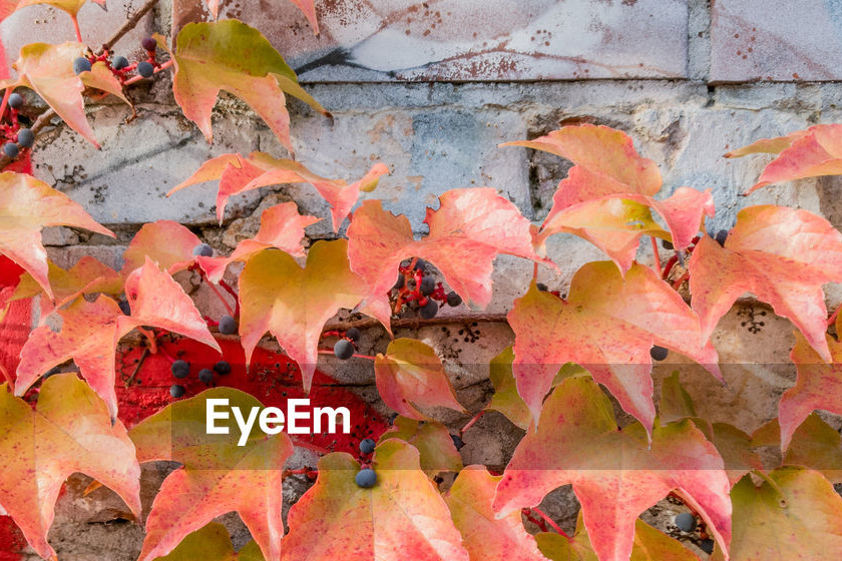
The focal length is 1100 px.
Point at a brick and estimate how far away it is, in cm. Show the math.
Position in the image: (478, 12)
Edges: (178, 19), (686, 12)
Size in pixels = √((686 - 178)² + (19 - 12)²) = 508 px
True size ≈ 25.0 cm
Depth = focal length · true size / size in pixels = 1100 · 25.0 / 508 = 54.1 cm
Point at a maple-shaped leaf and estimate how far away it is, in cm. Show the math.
Position in the image: (614, 470)
Edges: (516, 447), (727, 498)
Size in pixels = √((727 - 516)² + (498 - 447)²) = 217 px
True size ≈ 8.8 cm
Depth = focal length · true size / size in pixels = 1100 · 8.8 / 217 = 44.6 cm
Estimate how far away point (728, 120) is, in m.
0.548
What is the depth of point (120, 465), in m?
0.439
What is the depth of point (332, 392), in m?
0.542
